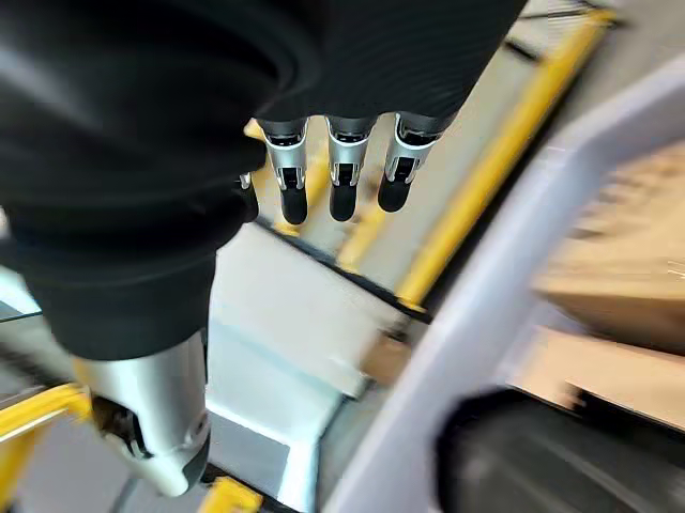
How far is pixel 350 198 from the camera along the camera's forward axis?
7.17 inches

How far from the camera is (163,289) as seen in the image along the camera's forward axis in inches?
2.43

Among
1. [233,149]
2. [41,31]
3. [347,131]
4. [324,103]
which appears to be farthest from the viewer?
[347,131]

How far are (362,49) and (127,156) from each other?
0.181 ft

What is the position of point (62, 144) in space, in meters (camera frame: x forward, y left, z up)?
(0.042, 0.032, 0.016)

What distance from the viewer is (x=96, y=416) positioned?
0.242 feet

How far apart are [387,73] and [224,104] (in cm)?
4.5

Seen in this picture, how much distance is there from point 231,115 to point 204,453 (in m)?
0.103

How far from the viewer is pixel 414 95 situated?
0.090 meters

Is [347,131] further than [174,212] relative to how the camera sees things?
Yes

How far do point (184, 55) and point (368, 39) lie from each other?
0.043 metres

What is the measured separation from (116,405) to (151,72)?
0.210ft

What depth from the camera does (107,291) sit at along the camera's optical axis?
0.056 m

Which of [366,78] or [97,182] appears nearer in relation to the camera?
[97,182]

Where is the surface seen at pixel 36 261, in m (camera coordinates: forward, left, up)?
(0.049, 0.042, 0.002)

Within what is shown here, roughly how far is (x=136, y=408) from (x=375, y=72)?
9.2 centimetres

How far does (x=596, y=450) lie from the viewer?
0.190m

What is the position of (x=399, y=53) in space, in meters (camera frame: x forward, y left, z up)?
(0.075, -0.016, 0.048)

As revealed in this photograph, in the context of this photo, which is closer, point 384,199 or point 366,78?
point 366,78

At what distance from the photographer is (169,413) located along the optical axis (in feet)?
0.268

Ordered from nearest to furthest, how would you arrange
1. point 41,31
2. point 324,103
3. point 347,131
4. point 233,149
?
point 41,31 < point 233,149 < point 324,103 < point 347,131

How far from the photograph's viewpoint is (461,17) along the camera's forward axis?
0.061 meters

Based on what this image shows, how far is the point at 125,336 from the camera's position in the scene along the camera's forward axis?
0.061 metres
